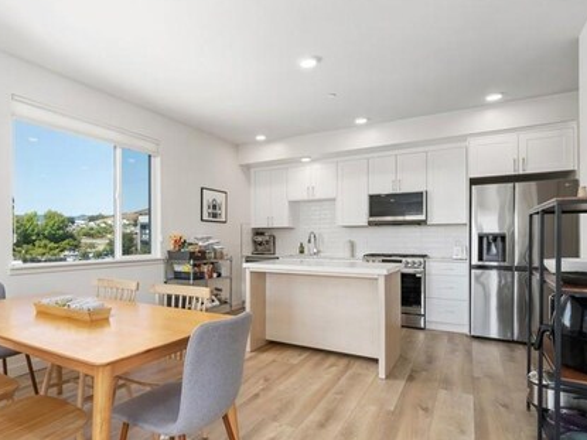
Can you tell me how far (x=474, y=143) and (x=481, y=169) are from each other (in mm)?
313

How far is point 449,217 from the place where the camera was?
5.02 metres

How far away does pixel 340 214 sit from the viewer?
220 inches

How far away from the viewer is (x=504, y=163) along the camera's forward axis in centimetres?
470

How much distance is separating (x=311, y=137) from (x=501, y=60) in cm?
245

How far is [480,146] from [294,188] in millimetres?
2429

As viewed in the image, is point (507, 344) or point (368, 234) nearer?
point (507, 344)

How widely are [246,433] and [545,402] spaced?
187cm

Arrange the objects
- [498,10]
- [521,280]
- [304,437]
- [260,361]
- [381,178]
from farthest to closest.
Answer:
1. [381,178]
2. [521,280]
3. [260,361]
4. [498,10]
5. [304,437]

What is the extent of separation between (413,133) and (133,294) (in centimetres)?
387

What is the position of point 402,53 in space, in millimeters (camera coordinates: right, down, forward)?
(831, -1325, 3303)

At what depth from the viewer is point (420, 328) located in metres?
4.89

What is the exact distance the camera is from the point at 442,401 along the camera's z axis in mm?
2754

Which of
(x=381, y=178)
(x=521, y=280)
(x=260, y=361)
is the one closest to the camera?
(x=260, y=361)

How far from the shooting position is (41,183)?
3118mm

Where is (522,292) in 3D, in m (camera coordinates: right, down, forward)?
(2.34, 0.78, 4.33)

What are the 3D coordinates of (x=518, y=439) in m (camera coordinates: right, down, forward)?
(1.25, 1.26, 2.29)

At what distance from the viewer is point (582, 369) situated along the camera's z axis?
1.90 meters

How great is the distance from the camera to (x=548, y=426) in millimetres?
2265

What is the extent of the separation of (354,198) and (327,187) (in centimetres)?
45

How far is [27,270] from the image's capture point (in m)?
2.80

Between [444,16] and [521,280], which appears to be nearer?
[444,16]
